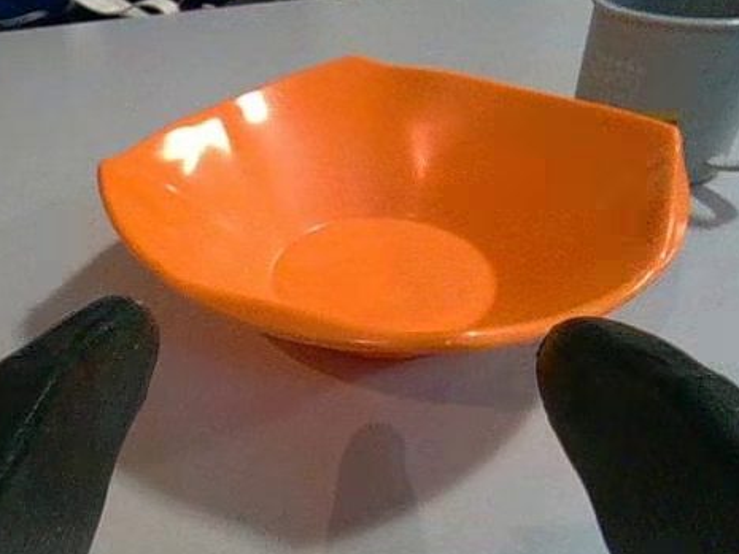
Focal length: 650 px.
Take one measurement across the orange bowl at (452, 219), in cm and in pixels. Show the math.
Physical size ≈ 18.2 cm
Edge pixels: (99, 167), (676, 253)
Apparent size = √((676 - 99)² + (253 - 167)²) = 583 px
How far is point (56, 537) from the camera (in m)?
0.070
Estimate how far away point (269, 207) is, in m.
0.271
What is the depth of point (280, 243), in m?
0.270
